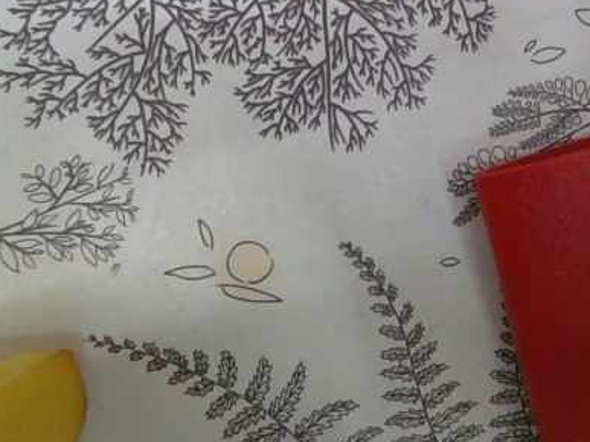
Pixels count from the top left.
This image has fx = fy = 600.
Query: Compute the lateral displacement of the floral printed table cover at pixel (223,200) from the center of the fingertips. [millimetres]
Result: 25 millimetres to the left.
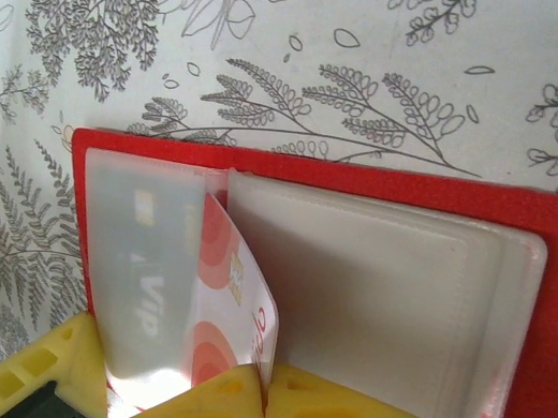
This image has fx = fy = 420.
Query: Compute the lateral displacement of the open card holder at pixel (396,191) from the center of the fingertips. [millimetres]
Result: 29 millimetres to the right.
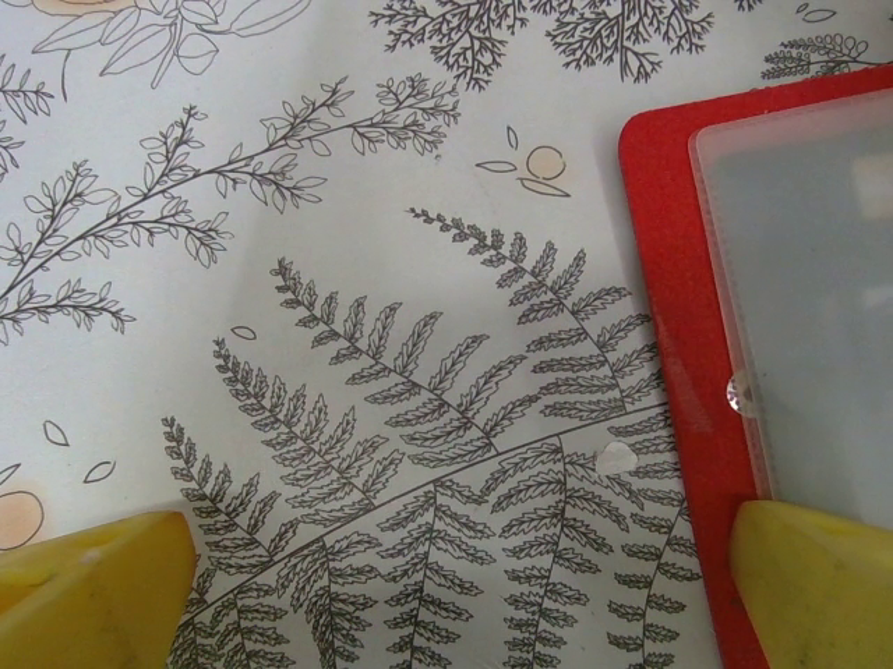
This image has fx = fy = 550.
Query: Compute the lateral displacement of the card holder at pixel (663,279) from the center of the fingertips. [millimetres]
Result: 37 millimetres to the right.
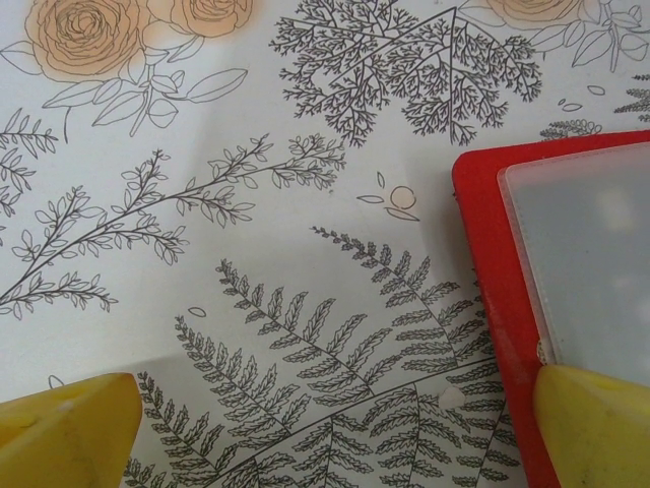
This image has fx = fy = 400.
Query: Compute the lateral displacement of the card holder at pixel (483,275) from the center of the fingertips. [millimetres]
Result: 38 millimetres to the right.
